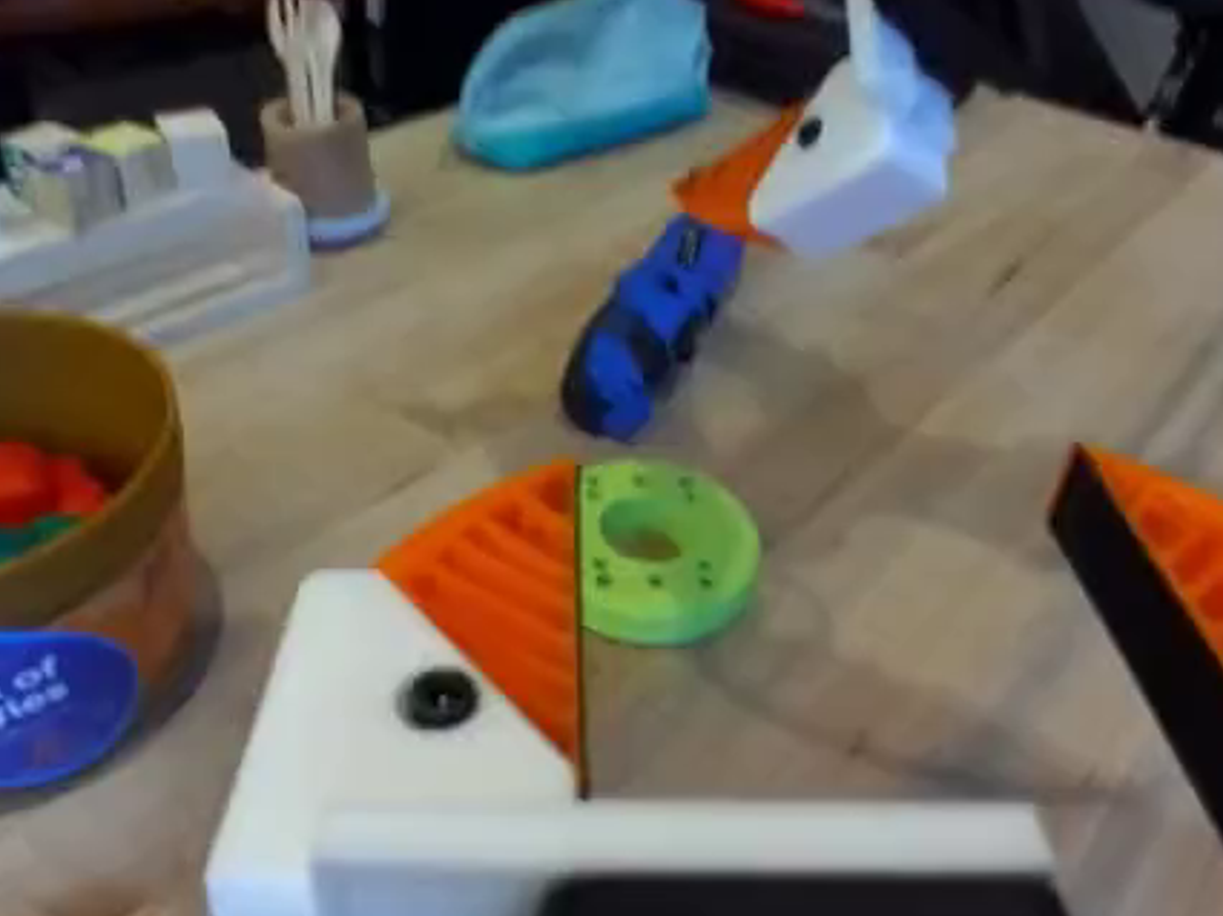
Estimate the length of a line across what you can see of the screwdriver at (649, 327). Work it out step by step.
Real size ~ 5.1 cm
Edge pixels: (605, 299), (693, 354)
Apparent size = sqrt((693 - 605)**2 + (354 - 299)**2) = 104 px
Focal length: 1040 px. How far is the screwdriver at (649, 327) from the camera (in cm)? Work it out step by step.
Depth = focal length * real size / apparent size = 1040 * 5.1 / 104 = 51.0 cm
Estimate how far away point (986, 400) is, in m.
0.527
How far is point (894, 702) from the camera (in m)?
0.370
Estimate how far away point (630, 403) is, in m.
0.469
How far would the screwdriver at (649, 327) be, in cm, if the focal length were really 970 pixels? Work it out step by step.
Depth = focal length * real size / apparent size = 970 * 5.1 / 104 = 47.6 cm
